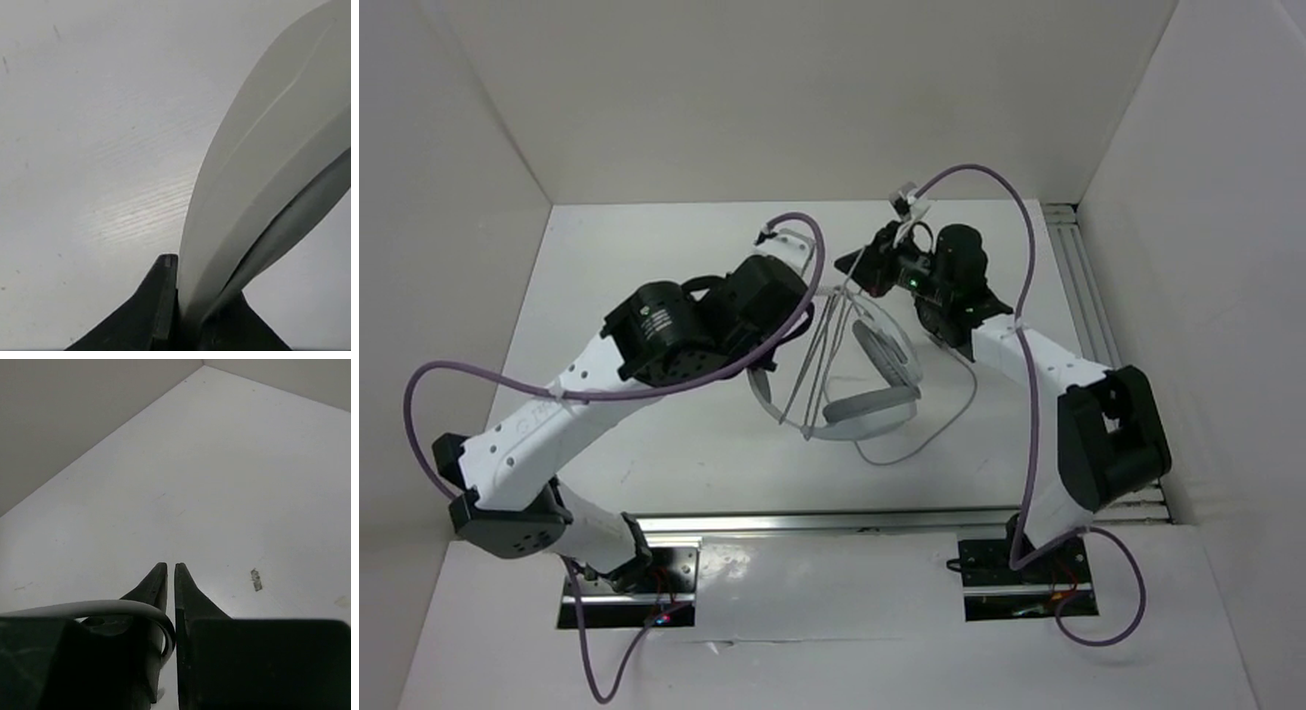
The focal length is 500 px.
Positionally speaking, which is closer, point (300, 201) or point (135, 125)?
point (300, 201)

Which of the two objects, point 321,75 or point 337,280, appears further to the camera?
point 337,280

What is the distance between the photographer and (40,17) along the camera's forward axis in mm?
515

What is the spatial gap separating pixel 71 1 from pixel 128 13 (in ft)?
0.199

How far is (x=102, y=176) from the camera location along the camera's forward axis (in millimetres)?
494

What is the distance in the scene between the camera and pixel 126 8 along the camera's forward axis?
48.9cm

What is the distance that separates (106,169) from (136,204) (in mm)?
46

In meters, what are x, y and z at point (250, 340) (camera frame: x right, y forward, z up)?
(0.013, 0.081, -0.028)

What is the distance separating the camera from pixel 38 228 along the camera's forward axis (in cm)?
51.4

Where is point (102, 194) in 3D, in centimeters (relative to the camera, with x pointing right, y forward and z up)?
(-7.0, 49.4, -2.0)

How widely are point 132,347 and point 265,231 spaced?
1.22 inches

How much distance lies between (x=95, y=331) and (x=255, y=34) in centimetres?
40.4

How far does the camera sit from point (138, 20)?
48.5cm

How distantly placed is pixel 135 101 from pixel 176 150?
0.062m

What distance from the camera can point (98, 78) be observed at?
497mm

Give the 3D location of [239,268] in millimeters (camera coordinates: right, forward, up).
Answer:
(12, 93, -18)

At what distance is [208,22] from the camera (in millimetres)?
465

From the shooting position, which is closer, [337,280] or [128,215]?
[337,280]

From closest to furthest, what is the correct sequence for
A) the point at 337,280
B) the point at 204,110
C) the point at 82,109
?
the point at 337,280
the point at 204,110
the point at 82,109

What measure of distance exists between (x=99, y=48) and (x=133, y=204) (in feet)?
0.504

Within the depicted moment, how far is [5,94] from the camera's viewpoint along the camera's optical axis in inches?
20.71

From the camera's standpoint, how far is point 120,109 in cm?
49.0

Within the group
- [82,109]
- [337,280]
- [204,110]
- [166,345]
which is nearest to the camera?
[166,345]
